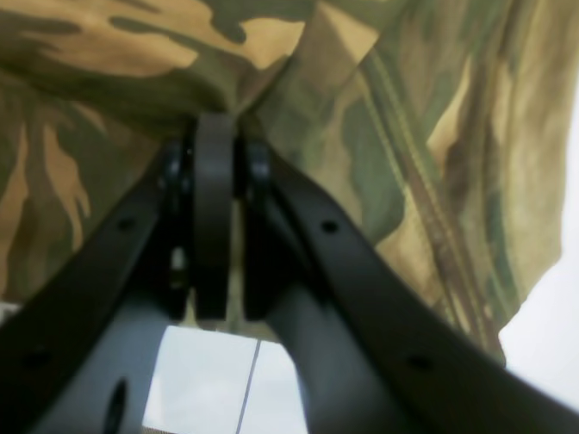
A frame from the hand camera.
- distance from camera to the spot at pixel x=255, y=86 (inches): 5.7
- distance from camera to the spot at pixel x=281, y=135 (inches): 5.7
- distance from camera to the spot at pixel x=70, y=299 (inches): 2.5
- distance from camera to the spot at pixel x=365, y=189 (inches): 5.9
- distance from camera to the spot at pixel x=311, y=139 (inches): 5.7
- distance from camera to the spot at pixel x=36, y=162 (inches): 5.8
